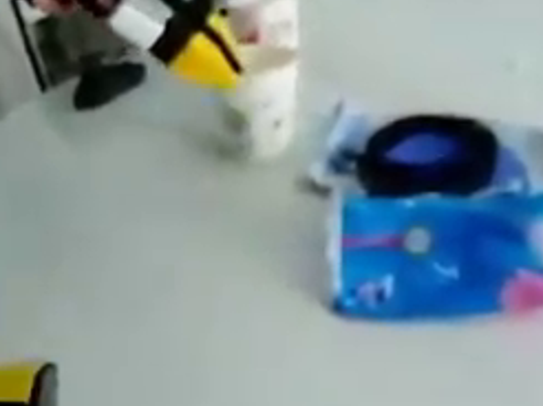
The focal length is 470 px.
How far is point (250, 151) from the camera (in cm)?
38.5
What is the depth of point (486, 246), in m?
0.253
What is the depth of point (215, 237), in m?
0.315
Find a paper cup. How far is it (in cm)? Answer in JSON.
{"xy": [261, 104], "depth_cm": 36.6}
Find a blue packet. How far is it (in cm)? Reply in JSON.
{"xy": [418, 257], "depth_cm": 26.3}
